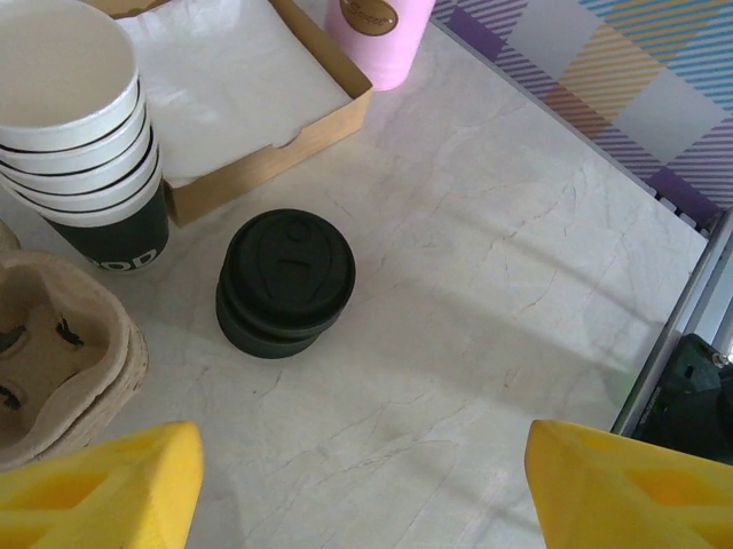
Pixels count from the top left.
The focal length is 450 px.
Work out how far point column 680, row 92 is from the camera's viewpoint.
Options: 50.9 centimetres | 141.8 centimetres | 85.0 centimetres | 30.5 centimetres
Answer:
50.9 centimetres
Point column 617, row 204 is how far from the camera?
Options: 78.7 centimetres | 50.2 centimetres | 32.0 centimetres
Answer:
50.2 centimetres
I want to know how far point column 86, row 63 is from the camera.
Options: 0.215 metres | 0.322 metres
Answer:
0.215 metres
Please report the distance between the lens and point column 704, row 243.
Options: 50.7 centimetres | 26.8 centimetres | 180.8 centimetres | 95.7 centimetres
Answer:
50.7 centimetres
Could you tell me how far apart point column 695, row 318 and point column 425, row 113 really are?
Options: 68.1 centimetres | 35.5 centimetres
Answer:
35.5 centimetres
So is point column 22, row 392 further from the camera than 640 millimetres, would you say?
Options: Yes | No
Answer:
No
